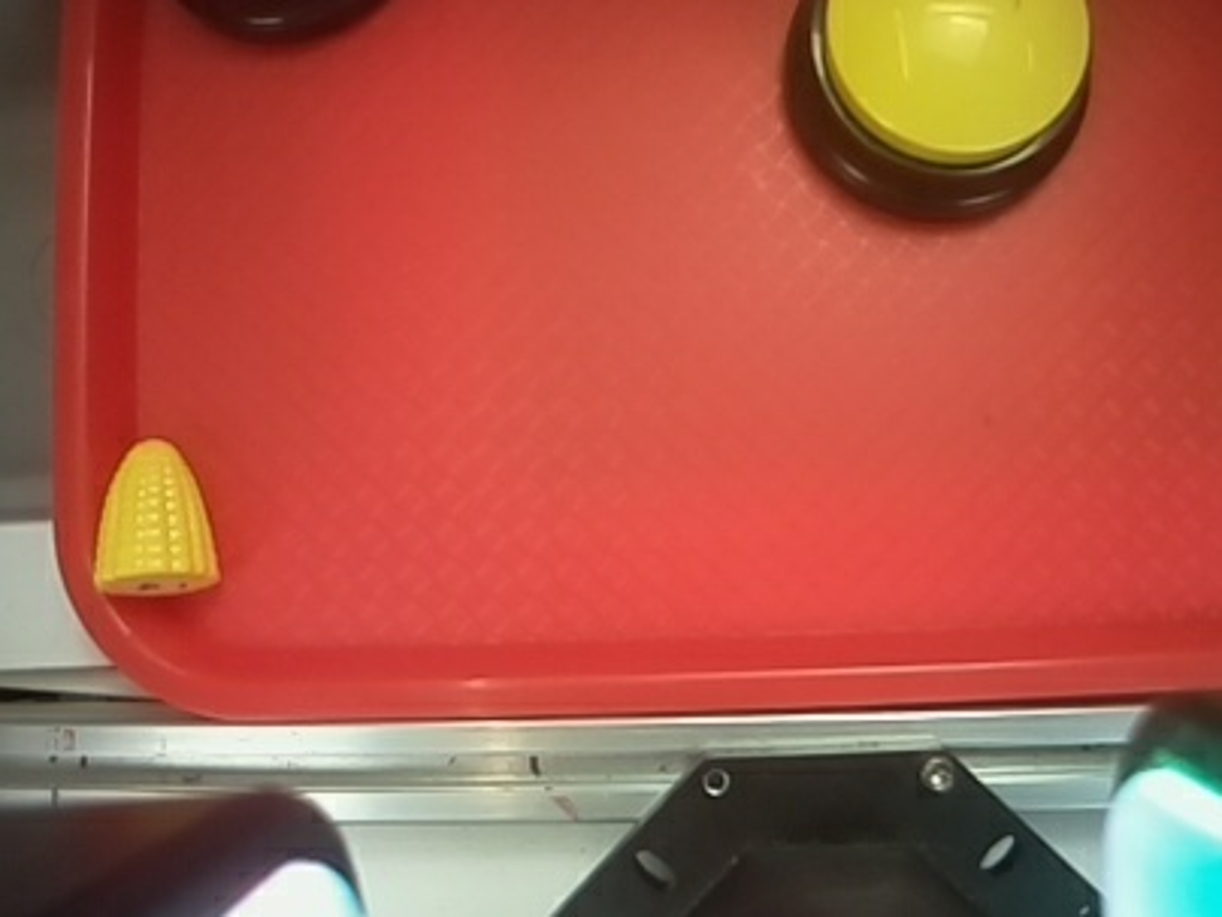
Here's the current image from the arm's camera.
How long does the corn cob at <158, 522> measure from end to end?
around 1.9 inches
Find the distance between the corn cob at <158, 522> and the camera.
I'd say 11.7 inches.
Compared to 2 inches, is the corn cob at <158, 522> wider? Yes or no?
No.
